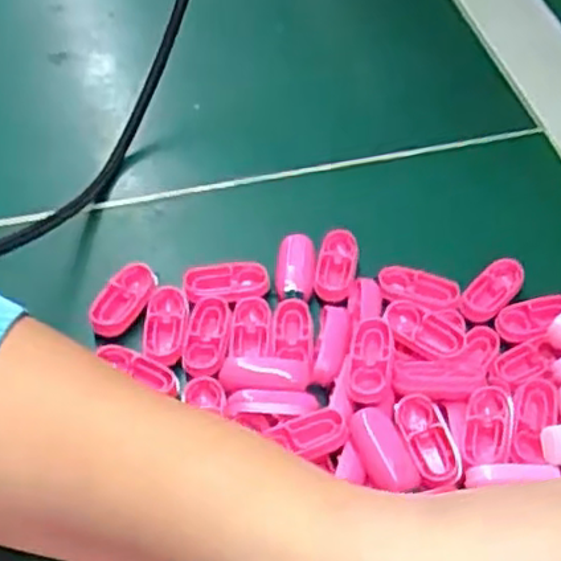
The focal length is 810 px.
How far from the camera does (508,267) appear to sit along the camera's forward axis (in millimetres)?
334

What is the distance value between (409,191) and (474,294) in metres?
0.09

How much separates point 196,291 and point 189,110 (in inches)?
5.70

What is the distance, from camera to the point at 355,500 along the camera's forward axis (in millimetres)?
189

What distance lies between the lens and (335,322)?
1.036 ft

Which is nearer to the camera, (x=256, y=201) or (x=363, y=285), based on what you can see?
(x=363, y=285)

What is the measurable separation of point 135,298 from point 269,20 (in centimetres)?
21.3

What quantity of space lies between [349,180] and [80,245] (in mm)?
129

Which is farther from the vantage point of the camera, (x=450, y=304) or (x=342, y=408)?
(x=450, y=304)

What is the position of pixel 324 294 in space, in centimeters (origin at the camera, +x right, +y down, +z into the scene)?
(1.8, 0.6, 32.8)

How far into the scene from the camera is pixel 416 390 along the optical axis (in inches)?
11.15

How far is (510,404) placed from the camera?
282mm

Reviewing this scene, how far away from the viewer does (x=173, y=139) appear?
432 millimetres

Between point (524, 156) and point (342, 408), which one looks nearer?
point (342, 408)

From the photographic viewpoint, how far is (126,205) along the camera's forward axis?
36.8 centimetres

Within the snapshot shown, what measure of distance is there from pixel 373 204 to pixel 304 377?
0.14 metres

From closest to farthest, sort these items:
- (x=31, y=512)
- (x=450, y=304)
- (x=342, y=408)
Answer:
(x=31, y=512) < (x=342, y=408) < (x=450, y=304)

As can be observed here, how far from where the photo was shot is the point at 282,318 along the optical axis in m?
0.32

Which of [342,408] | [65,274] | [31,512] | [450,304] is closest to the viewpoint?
[31,512]

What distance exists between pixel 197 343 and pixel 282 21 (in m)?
0.24

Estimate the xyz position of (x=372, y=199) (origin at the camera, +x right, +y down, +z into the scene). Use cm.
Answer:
(4.6, -4.0, 40.4)

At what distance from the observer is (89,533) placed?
21.0 centimetres

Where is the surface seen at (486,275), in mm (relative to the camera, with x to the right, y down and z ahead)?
(85, -2, 331)
